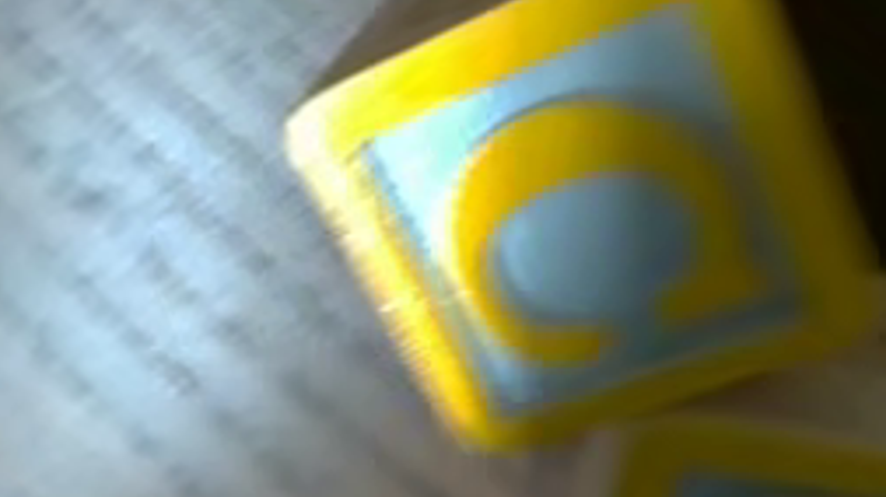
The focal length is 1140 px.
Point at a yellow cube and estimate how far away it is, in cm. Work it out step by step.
Pixel: (558, 141)
Endpoints: (368, 291), (802, 80)
Span in the image = √((802 - 368)² + (291 - 80)²) = 483 px
Real span ≈ 3.1 cm
Distance from the camera = focal length · real span / span in the image = 1140 · 3.1 / 483 = 7.3 cm
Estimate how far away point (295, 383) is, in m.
0.12
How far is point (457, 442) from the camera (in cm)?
11.9
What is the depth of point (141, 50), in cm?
10.6
